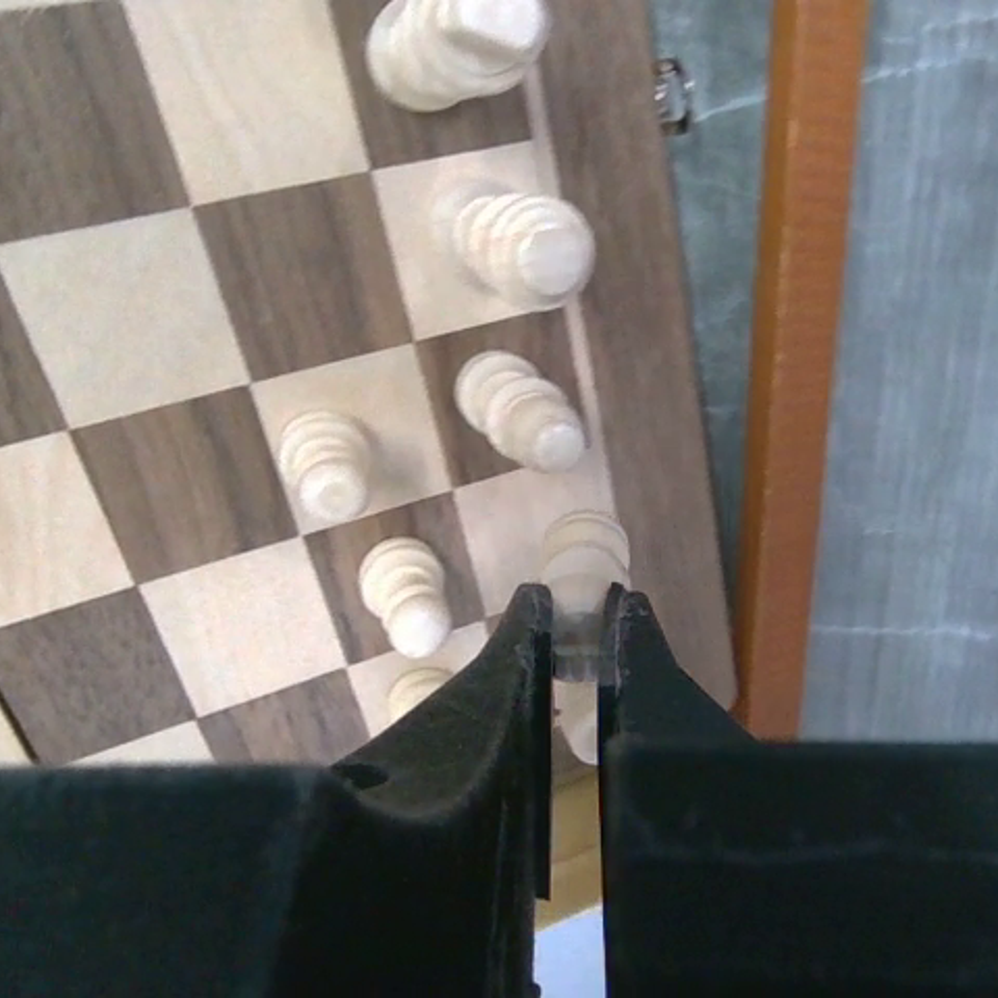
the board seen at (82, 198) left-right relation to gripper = left
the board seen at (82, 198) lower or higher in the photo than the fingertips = higher
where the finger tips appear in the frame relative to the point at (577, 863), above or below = above
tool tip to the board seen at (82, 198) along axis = 4.4 cm
